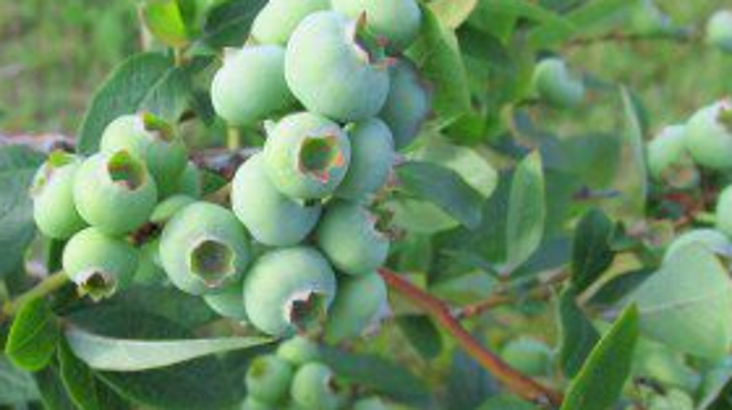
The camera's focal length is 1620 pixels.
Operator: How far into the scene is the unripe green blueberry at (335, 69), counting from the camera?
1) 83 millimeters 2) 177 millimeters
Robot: 2
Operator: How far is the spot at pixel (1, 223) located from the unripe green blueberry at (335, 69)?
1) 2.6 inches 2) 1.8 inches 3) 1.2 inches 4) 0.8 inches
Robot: 1
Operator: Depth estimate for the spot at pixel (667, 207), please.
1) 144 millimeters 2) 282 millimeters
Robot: 2
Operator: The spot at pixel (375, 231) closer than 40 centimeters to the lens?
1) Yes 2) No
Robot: 1
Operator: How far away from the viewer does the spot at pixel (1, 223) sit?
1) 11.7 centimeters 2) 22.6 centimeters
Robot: 2
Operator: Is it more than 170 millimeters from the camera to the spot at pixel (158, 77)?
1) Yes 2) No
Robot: 1
